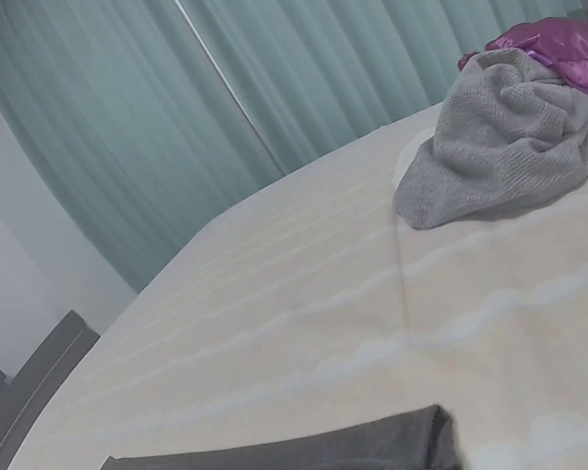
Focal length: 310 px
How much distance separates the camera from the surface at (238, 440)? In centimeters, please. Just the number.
17.1
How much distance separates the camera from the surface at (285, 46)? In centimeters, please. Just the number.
140.4
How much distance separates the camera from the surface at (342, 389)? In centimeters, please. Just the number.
15.7
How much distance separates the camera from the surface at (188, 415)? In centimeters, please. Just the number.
23.2
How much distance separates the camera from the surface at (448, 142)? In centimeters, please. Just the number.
24.6
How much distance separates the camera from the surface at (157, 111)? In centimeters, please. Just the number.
173.5
